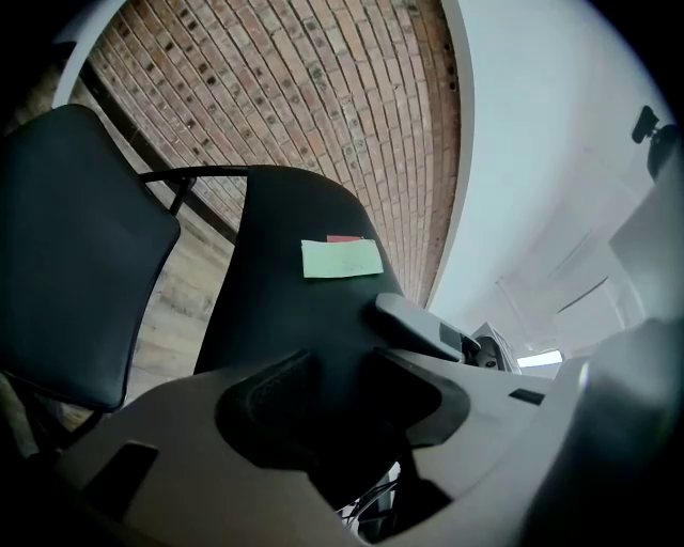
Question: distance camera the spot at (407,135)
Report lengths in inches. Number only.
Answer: 22.8

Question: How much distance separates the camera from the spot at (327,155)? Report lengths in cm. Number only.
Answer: 62.4

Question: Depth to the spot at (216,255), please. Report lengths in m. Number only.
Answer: 0.744

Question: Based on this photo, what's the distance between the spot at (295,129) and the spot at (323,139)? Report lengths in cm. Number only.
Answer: 12.0

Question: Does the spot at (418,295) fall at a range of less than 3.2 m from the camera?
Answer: yes

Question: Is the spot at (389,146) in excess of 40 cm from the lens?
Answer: yes

